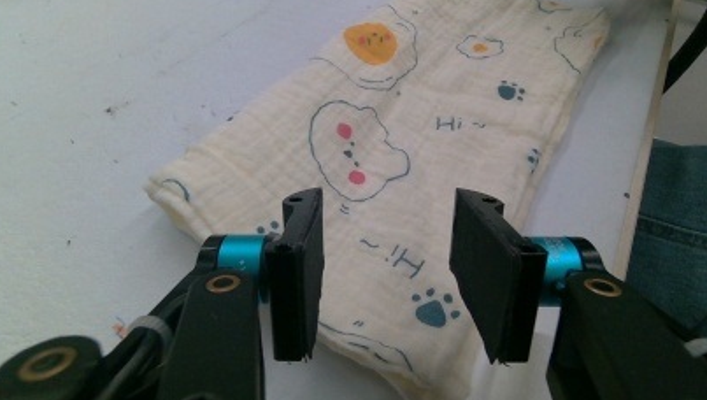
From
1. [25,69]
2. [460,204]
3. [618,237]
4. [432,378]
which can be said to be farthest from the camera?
[25,69]

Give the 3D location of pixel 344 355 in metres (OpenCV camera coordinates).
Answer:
(-0.003, 0.055, 0.134)

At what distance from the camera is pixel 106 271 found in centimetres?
15.3

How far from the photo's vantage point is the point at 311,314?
3.16 inches

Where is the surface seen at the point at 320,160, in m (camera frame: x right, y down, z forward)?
(-0.016, -0.019, 0.182)

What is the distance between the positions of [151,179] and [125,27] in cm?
18.1

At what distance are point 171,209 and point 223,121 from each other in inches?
2.85

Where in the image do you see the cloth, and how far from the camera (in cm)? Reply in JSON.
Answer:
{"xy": [402, 157], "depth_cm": 19.4}

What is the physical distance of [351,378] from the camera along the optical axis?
13.1cm

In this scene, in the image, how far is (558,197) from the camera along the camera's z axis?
7.13 inches

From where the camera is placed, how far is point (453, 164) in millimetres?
190

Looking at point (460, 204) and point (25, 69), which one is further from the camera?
point (25, 69)

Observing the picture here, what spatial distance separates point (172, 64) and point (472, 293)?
237 mm

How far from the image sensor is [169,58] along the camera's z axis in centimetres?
24.7

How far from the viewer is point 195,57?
24.9 cm

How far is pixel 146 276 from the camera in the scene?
15.2cm

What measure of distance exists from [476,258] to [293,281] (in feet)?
0.144

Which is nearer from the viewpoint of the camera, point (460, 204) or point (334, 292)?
point (460, 204)
